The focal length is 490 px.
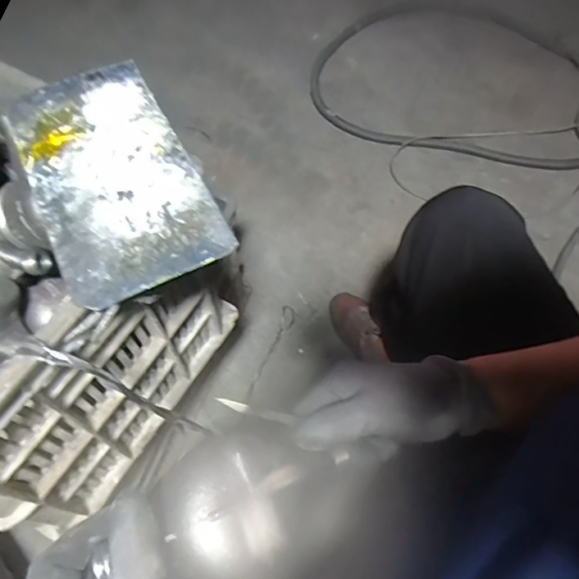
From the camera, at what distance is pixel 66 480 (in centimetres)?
44.5

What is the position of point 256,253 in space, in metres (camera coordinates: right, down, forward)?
(-0.063, -0.068, 0.948)

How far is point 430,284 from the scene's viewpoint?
1.487 feet

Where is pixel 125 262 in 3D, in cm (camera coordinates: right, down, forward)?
(-11.4, -1.8, 34.5)

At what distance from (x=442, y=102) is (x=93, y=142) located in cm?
95.0

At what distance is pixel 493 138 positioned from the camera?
102.0 centimetres

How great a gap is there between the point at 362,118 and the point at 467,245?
75.9 cm

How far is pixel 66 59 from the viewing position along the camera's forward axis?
1.373 metres

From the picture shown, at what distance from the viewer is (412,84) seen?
115.7 cm

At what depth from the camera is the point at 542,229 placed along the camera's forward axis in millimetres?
940

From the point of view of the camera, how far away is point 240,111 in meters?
1.121

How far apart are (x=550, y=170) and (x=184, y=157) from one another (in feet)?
2.822

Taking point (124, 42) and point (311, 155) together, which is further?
point (124, 42)

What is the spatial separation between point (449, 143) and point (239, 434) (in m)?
0.713

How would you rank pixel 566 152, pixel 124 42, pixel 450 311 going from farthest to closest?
pixel 124 42 > pixel 566 152 > pixel 450 311

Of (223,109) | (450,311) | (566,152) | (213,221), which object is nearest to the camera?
(213,221)

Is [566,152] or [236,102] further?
[236,102]

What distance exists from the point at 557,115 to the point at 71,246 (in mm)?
1089

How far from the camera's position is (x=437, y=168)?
1020 mm

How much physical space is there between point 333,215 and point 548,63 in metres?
0.571

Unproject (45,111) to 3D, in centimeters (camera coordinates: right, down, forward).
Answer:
(-20.5, -14.9, 42.2)

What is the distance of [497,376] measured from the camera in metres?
0.320

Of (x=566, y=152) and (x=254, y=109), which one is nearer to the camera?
(x=566, y=152)
